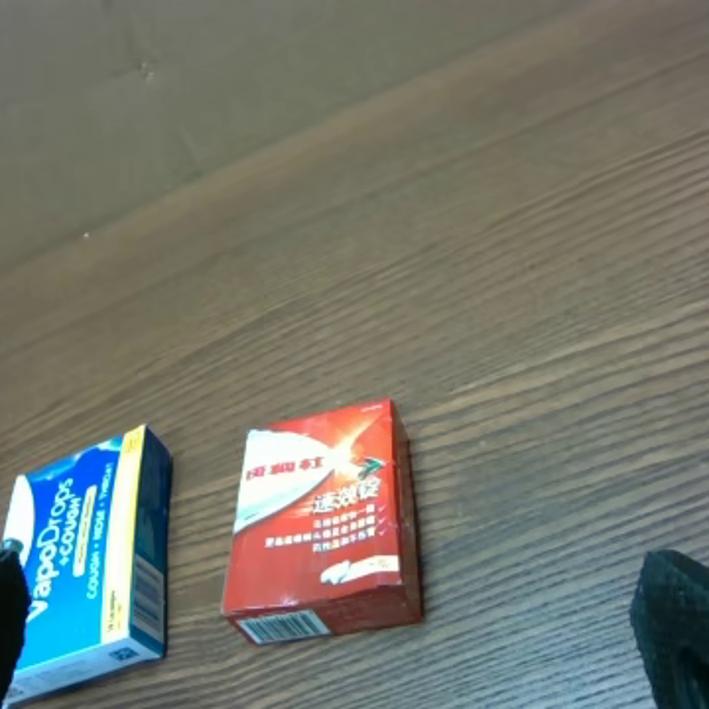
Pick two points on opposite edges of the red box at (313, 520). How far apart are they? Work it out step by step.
Physical size ≈ 9.1 cm
Edges: (302, 417), (327, 635)
Apparent size = √((327 − 302)² + (635 − 417)²) = 219 px
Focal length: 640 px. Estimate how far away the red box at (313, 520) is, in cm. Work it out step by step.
Depth = focal length × physical size ÷ apparent size = 640 × 9.1 ÷ 219 = 26.6 cm
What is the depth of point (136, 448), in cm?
32.2
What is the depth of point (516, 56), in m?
0.54
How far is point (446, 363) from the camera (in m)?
0.33
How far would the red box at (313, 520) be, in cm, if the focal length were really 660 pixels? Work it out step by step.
Depth = focal length × physical size ÷ apparent size = 660 × 9.1 ÷ 219 = 27.4 cm
